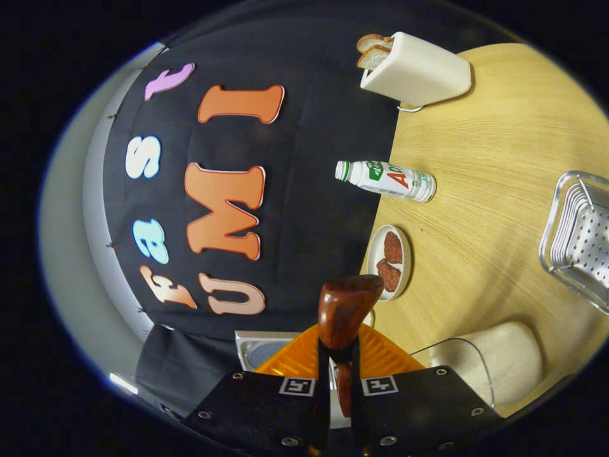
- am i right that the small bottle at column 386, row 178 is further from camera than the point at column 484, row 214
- yes
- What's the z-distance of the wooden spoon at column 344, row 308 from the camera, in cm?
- approximately 8.8 cm
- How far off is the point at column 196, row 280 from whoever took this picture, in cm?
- approximately 85.3 cm
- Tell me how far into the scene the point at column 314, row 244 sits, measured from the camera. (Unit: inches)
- approximately 30.2 in
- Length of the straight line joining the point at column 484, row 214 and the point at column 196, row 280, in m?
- approximately 1.060 m
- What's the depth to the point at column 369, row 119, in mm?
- approximately 554 mm
